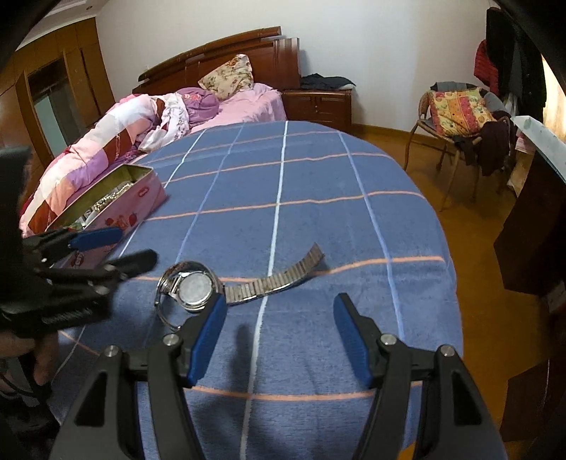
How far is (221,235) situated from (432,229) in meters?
0.197

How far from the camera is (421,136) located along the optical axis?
1.489 m

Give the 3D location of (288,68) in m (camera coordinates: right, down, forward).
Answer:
(0.100, -1.342, 1.279)

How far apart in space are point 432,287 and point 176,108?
128.6cm

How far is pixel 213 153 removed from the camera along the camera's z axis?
0.333 m

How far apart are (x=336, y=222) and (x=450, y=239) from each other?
3.379ft

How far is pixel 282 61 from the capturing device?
124.8cm

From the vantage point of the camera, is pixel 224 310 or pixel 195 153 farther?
pixel 195 153

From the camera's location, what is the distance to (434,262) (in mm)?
133

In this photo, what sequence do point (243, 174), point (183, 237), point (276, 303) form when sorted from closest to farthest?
point (276, 303)
point (183, 237)
point (243, 174)

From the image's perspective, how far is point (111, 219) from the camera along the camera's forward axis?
207mm

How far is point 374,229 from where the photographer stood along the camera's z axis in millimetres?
170

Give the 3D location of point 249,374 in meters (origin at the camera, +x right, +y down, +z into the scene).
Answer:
(-0.016, 0.078, 0.111)

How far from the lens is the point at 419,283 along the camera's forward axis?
4.97 inches

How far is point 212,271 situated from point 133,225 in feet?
0.520

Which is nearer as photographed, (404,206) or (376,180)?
(404,206)

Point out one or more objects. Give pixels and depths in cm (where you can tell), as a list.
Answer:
- thin silver bangle (164, 311)
- round table (318, 170): 24.9 cm
- pink bed (244, 103): 123.9 cm
- dark cabinet (531, 230)
- silver wristwatch (192, 287): 15.9 cm
- patterned cushion (456, 109)

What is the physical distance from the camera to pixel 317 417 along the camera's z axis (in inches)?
3.36
